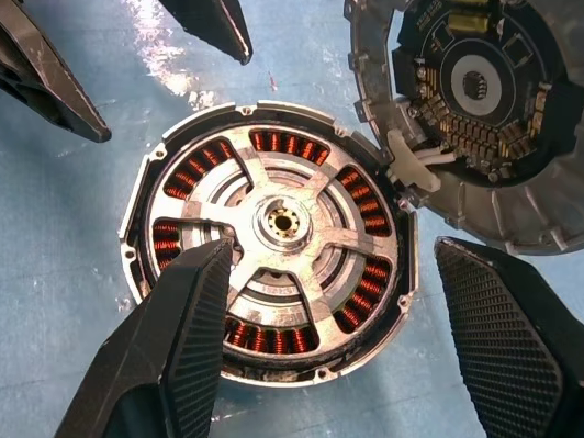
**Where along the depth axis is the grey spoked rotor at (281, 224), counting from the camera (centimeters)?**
13.5 centimeters

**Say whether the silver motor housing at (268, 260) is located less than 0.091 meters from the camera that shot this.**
no

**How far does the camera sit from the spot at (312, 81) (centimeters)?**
21.5 centimeters

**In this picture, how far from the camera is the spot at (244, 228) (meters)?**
0.130 meters

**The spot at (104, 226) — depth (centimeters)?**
16.0 centimeters

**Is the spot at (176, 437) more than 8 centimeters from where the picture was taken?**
no

